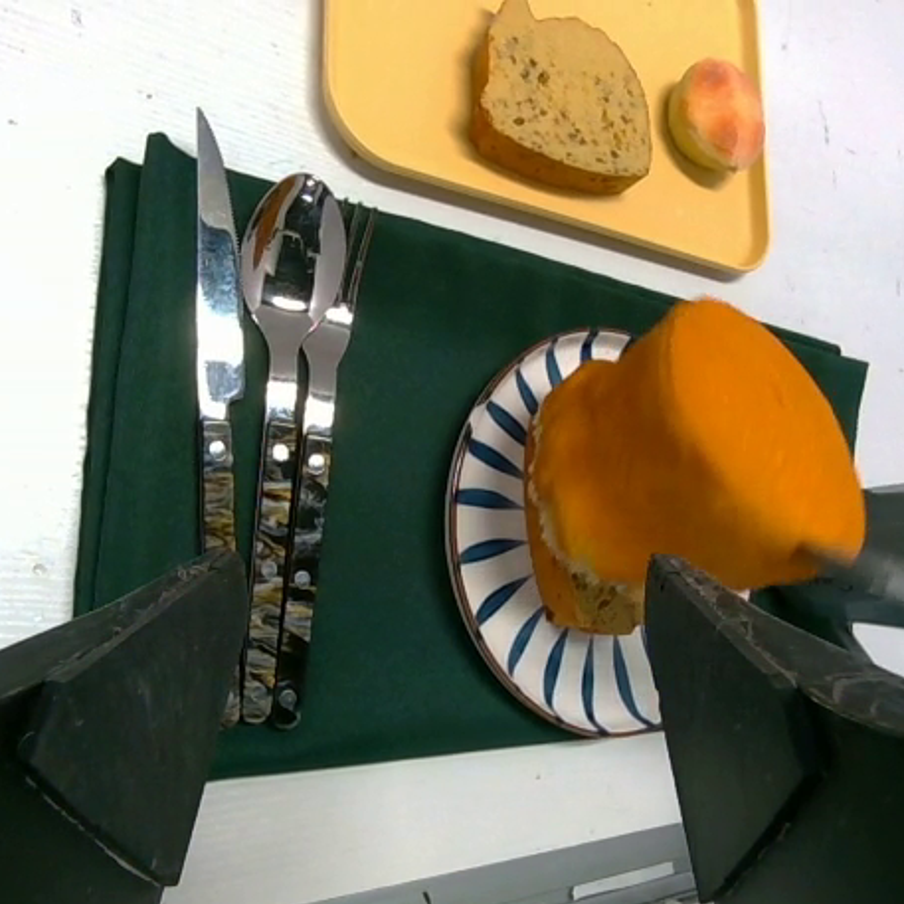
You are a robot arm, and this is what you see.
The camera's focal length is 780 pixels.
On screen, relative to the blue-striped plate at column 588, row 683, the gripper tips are higher.
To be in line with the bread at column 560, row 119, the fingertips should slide 4.9 cm to the right.
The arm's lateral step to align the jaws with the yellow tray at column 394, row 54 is 3.3 cm to the left.
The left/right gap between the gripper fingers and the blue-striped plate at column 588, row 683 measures 6.3 cm to the right.
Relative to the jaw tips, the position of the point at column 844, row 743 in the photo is lower.
